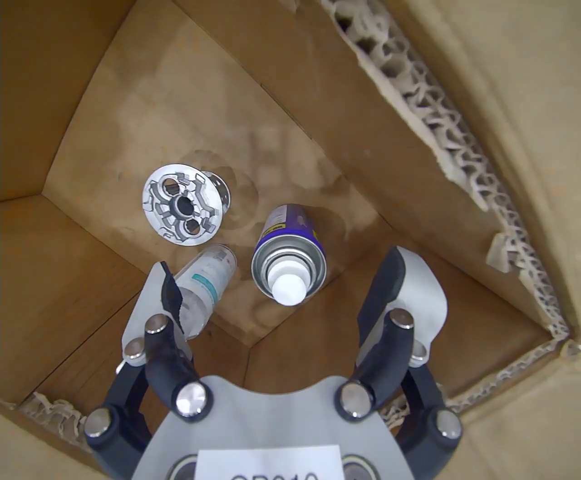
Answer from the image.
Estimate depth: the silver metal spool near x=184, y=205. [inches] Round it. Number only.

6

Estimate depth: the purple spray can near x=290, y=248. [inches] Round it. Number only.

4

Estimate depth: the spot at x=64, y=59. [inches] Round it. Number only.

5

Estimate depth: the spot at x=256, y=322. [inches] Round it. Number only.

10

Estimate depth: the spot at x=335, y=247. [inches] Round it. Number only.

9

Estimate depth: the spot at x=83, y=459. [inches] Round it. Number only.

4

